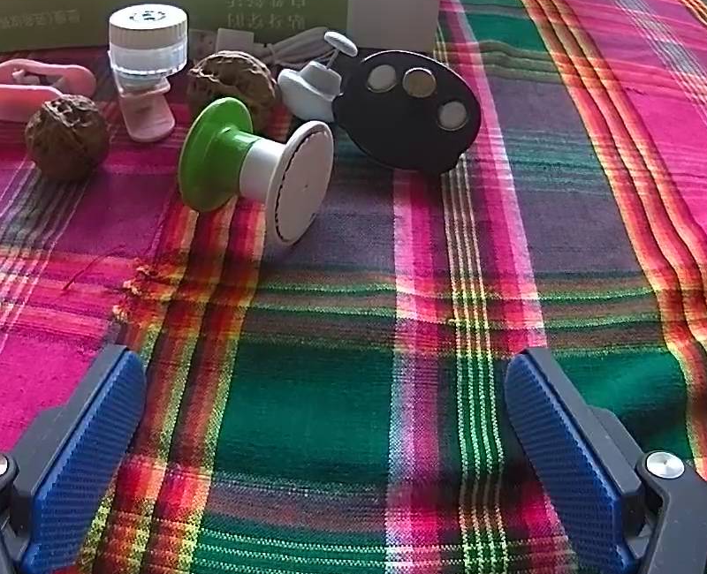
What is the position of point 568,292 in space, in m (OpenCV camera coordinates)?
(0.059, 0.003, 0.142)

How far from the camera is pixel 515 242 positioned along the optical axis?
0.15 m

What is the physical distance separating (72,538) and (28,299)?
0.267 feet

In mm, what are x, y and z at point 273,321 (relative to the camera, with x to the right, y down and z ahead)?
(-19, 9, 130)

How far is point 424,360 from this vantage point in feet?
0.42

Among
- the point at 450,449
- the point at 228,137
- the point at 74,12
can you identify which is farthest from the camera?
the point at 74,12

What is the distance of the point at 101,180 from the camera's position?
0.16 meters

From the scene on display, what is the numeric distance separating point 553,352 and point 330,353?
0.06 m

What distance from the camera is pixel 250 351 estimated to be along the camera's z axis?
0.13m

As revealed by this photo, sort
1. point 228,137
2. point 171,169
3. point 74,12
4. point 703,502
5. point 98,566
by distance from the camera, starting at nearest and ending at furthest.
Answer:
point 703,502, point 98,566, point 228,137, point 171,169, point 74,12

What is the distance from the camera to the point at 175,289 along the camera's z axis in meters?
0.14

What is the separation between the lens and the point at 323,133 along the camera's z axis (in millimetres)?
136

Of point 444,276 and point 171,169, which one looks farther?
point 171,169

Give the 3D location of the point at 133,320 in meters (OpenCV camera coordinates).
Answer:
(-0.055, 0.010, 0.130)

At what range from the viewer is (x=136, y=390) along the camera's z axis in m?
0.11

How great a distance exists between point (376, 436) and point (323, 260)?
0.170 ft

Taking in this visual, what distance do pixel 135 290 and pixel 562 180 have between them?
13.6cm

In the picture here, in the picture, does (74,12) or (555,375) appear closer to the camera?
(555,375)

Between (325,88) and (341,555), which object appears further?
(325,88)

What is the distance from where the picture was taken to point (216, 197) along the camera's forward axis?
14.2 centimetres

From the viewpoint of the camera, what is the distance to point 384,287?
0.14 metres

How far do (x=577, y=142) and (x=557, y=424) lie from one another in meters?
0.13

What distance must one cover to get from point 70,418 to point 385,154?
0.12m
